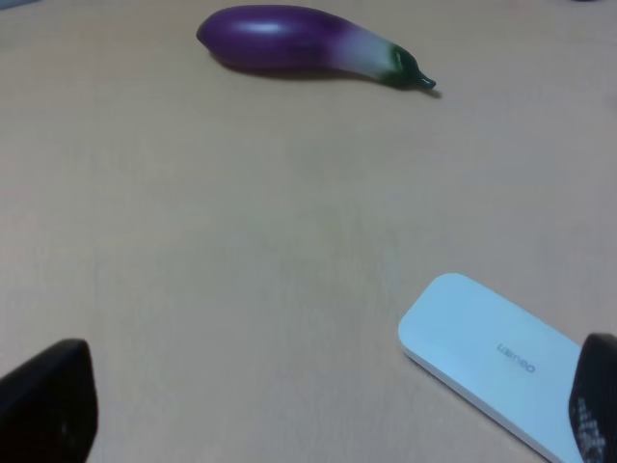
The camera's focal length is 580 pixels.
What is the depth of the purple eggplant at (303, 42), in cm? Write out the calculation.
Real size ≈ 18.9 cm
Edge pixels: (197, 31), (409, 53)
Size in pixels = √((409 − 197)² + (53 − 31)²) = 213 px
Depth = focal length × real size / size in pixels = 580 × 18.9 / 213 = 51.5 cm
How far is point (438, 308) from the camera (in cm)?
35.0
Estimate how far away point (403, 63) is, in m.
0.481
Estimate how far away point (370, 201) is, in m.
0.422
